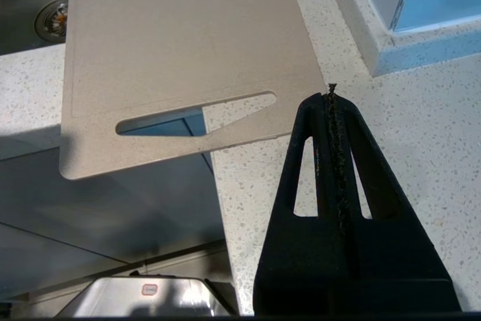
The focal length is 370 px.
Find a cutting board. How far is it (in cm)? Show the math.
Pixel: (189, 40)
Endpoints: (66, 46), (312, 46)
Size in the image = 312 - 66 = 246 px
Actual size ~ 26.3 cm
Distance from the camera = focal length * actual size / size in the image = 370 * 26.3 / 246 = 39.6 cm
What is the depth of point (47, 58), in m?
0.386
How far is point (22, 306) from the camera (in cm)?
108.2
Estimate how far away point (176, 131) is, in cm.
35.1
